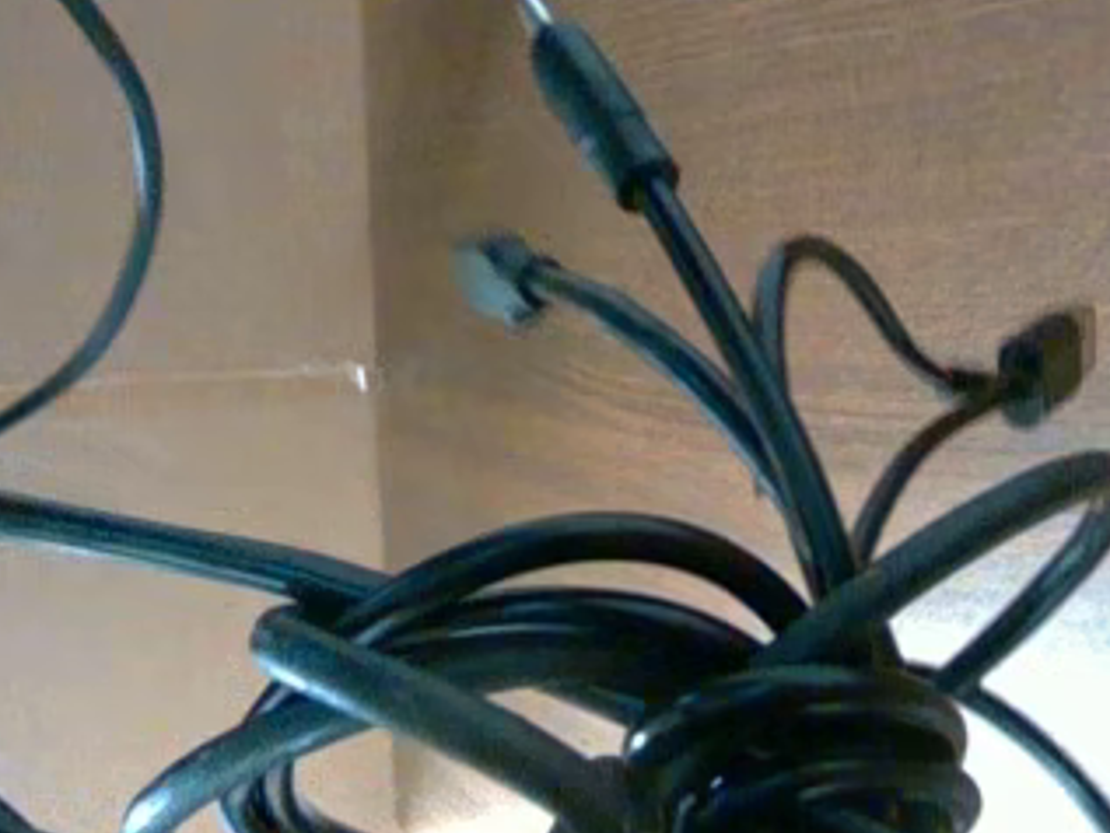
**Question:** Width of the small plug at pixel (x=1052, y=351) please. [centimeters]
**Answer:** I'd estimate 3.0 cm.

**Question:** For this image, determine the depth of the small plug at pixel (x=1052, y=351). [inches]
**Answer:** About 14.4 in.

